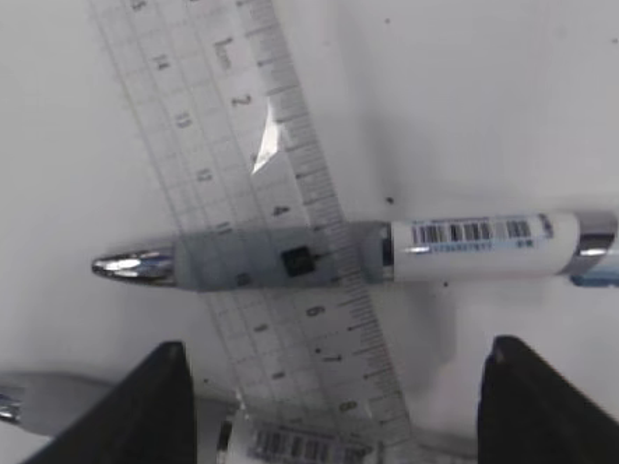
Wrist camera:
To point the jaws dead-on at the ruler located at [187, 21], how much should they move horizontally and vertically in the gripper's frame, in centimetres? Left: 2.4 cm and up: 5.5 cm.
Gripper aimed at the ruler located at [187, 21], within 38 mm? No.
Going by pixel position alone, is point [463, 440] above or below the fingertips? Below.
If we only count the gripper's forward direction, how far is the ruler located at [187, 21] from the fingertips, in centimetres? Approximately 1.8 cm.
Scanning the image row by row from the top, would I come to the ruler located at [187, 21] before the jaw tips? Yes.
